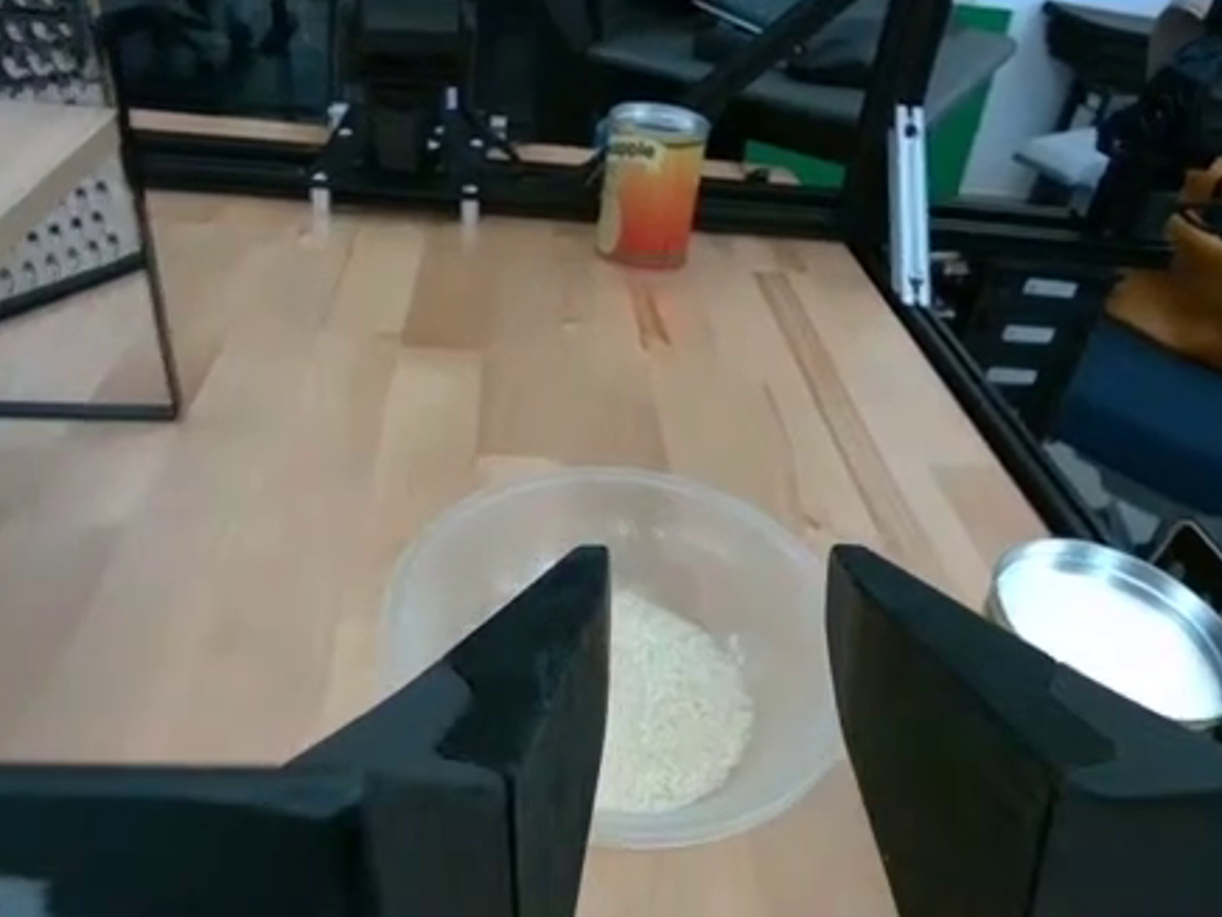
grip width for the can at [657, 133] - 62mm
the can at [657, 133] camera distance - 587mm
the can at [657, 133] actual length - 108mm
